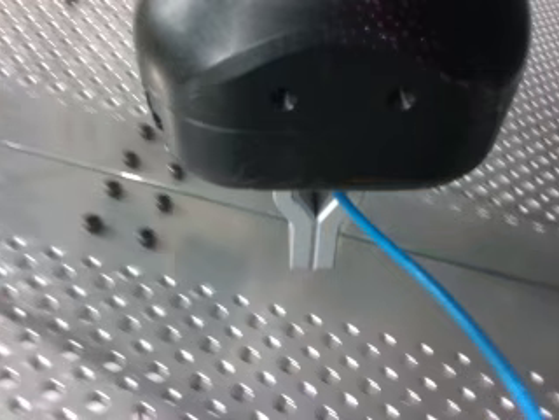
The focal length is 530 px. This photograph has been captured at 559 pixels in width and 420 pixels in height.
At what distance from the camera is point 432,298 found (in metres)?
0.314

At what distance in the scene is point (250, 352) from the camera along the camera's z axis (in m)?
0.264

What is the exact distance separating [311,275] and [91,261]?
12.2 centimetres

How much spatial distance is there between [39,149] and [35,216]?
0.186 feet

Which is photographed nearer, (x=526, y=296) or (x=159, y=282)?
(x=159, y=282)

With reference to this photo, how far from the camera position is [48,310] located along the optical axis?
0.838ft

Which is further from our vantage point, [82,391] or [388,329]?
[388,329]

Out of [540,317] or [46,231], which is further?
[540,317]

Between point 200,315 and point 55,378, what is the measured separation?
73 mm

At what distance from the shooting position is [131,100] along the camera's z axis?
0.383 meters

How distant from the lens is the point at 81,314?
0.847ft

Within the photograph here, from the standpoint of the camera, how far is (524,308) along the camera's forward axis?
0.323 meters

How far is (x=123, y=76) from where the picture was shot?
40.1 cm

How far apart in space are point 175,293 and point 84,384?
0.211 feet

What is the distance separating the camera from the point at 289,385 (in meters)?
0.255

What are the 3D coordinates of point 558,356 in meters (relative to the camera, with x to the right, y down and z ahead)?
(0.157, 0.082, 0.302)

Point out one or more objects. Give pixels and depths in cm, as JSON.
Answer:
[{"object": "dimpled perforated table", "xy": [69, 349], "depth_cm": 24.4}]

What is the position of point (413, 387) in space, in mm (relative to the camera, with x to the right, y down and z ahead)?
(67, 90, 268)
